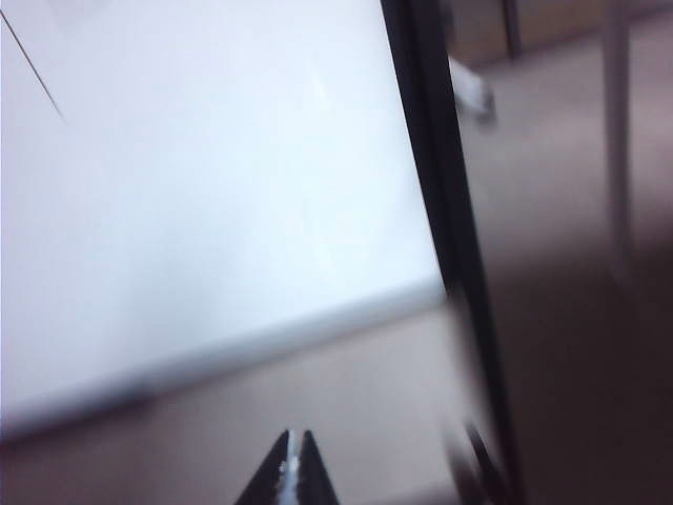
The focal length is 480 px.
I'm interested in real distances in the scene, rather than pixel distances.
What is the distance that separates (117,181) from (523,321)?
1.27m

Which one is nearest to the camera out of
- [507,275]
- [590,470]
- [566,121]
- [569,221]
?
[590,470]

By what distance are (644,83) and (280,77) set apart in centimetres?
265.3

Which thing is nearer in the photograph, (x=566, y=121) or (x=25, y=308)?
(x=25, y=308)

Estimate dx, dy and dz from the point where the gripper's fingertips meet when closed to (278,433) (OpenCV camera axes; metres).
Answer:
(-0.171, 0.473, 1.244)

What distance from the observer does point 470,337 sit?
49.6 centimetres

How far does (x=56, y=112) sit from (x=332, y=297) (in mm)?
273

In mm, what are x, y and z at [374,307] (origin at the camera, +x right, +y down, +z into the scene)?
(32, 57, 478)

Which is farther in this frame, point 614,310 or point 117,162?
point 614,310

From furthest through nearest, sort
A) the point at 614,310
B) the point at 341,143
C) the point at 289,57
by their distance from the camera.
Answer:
the point at 614,310
the point at 341,143
the point at 289,57

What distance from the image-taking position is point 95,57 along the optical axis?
1.103 ft

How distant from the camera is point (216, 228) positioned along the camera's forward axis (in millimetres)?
414

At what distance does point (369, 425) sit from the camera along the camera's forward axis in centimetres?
127.2

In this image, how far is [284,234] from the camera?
425 millimetres

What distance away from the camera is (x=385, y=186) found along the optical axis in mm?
415

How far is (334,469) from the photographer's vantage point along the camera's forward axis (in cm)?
119.4

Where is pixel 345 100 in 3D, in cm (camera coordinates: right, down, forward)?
(0.2, -11.7, 37.2)

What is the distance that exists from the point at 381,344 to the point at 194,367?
1.07 meters

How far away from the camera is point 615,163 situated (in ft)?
3.93

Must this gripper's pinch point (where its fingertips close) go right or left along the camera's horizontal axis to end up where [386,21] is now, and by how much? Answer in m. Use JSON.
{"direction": "right", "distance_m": 0.041}

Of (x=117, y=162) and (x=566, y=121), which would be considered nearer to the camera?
(x=117, y=162)

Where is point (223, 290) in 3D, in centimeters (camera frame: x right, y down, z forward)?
(-11.1, 3.7, 44.6)

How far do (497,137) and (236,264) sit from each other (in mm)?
2196

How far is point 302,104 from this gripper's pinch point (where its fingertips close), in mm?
313

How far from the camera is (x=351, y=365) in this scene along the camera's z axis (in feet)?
4.81

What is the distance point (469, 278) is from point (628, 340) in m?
1.01

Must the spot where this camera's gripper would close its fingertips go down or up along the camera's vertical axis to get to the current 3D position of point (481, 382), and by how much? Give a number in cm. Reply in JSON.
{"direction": "down", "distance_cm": 10.9}
